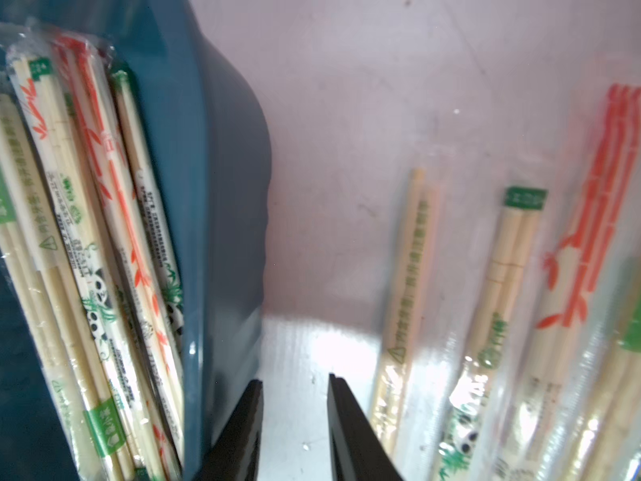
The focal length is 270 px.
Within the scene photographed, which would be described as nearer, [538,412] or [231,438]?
[231,438]

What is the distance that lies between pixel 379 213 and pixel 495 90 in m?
0.051

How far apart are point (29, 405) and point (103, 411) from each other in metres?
0.073

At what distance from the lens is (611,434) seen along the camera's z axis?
103 millimetres

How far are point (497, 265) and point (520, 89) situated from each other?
0.054m

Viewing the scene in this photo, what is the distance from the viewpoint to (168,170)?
0.349ft

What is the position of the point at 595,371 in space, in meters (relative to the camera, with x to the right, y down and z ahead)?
(0.094, 0.042, 0.100)

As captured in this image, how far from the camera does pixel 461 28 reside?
0.295 ft

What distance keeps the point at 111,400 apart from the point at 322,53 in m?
0.168

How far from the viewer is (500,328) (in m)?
0.103

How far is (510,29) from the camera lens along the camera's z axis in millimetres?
88

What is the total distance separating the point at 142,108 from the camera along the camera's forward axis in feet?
0.333

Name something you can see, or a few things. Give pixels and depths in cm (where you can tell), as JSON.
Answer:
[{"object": "loose pairs", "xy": [509, 270], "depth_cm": 10.0}, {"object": "box wall", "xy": [218, 208]}]

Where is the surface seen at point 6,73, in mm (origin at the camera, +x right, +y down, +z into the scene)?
(-124, -61, 97)

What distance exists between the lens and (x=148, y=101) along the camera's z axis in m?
0.100

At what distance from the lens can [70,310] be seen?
0.113m

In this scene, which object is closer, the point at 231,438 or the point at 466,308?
the point at 231,438
